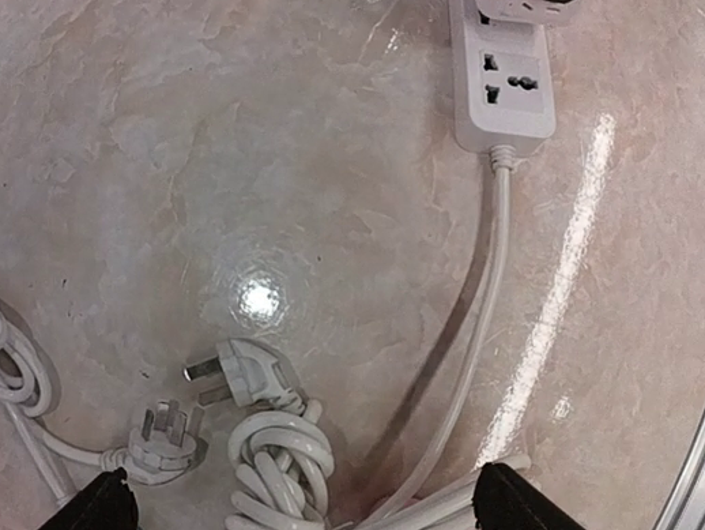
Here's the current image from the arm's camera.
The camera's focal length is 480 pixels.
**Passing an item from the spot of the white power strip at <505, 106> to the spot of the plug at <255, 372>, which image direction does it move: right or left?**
left

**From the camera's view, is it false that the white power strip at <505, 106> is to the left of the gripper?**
yes

